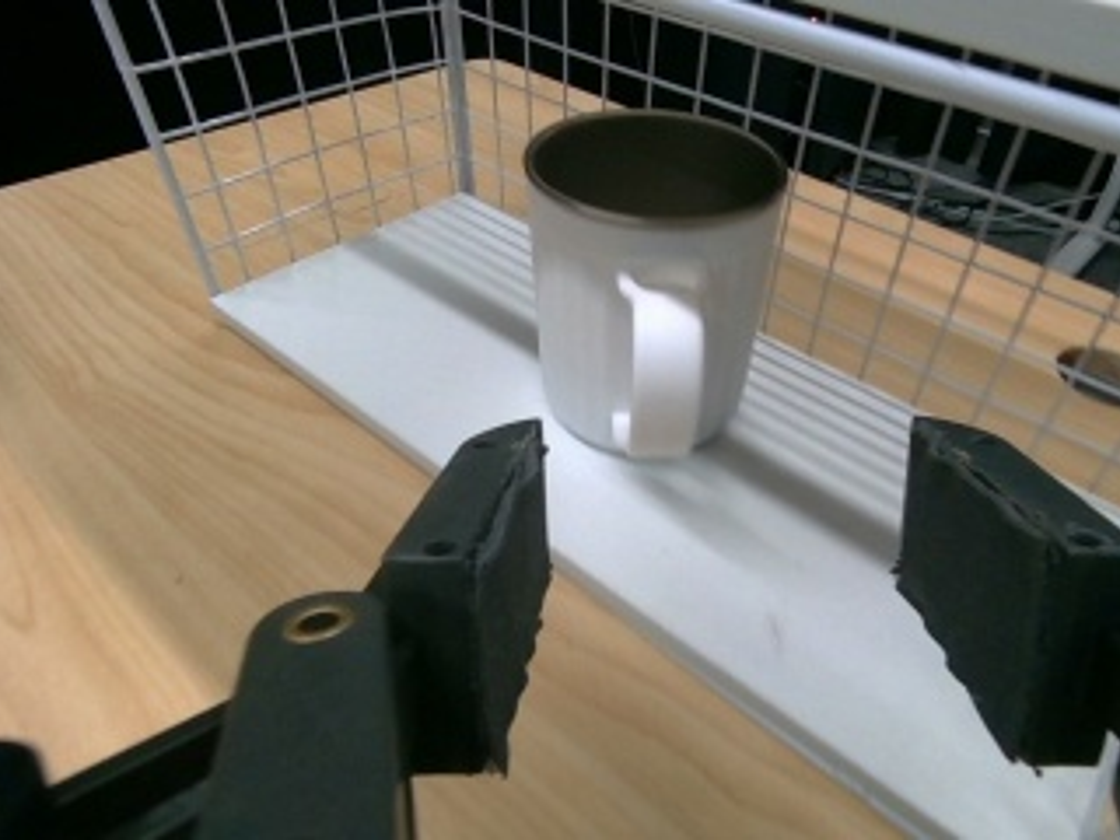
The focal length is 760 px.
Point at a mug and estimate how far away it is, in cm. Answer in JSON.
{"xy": [656, 278], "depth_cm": 21.8}
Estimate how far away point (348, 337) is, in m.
0.333
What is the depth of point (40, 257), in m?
0.386
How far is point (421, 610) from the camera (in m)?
0.069
